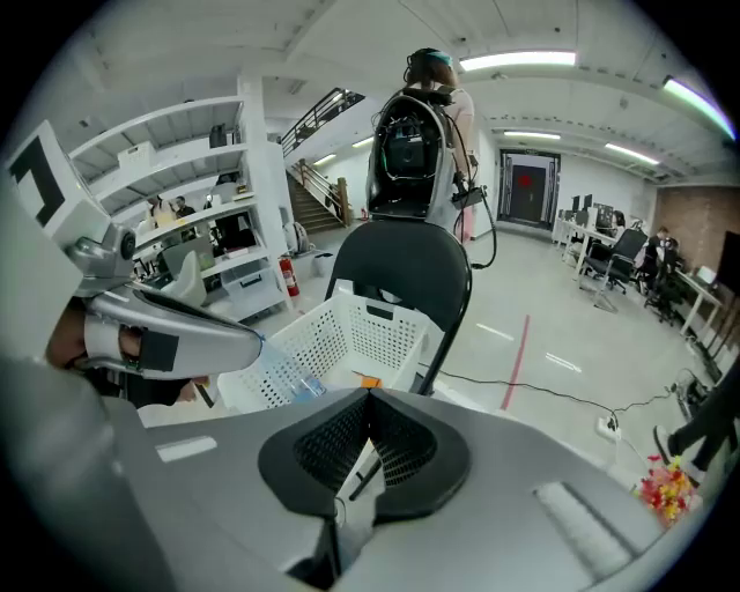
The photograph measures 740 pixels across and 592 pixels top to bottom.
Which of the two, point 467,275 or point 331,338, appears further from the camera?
point 331,338

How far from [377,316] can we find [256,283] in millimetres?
1245

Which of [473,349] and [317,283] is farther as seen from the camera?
[317,283]

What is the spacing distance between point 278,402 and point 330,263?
1970 mm

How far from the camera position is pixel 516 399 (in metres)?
0.672

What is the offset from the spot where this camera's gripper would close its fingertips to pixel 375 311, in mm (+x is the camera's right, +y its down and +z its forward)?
(19, -29, 314)

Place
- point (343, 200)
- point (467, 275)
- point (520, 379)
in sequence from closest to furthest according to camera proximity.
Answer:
point (467, 275) → point (520, 379) → point (343, 200)

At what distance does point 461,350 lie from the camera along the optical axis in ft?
3.322

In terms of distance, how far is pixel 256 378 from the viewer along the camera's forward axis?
0.988 feet

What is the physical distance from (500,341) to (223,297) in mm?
2415

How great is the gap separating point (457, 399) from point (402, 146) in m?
1.111

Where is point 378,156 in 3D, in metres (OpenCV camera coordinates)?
(0.031, -0.534, 0.534)

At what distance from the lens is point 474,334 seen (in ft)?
3.667

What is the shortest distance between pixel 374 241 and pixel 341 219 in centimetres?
445.4

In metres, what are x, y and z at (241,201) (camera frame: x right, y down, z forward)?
(-0.918, -0.713, 0.977)

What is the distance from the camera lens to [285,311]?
5.186 feet

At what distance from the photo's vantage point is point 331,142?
12.918ft

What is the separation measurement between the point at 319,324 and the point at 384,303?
169mm

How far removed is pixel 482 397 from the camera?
2.401 ft

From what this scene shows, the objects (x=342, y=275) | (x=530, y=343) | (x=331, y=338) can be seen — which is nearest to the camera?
(x=331, y=338)

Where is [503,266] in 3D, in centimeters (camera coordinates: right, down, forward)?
(188.0, -49.8, 209.1)

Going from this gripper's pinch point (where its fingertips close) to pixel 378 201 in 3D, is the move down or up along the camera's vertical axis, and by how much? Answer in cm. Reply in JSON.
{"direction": "up", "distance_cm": 43.2}

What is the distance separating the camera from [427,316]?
0.342 m

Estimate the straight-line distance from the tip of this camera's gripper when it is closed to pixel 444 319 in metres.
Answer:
0.257

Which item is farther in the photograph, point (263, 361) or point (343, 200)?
point (343, 200)

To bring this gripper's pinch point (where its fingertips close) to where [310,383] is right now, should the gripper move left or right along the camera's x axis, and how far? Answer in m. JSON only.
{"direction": "left", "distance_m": 0.100}

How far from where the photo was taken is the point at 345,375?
396 mm
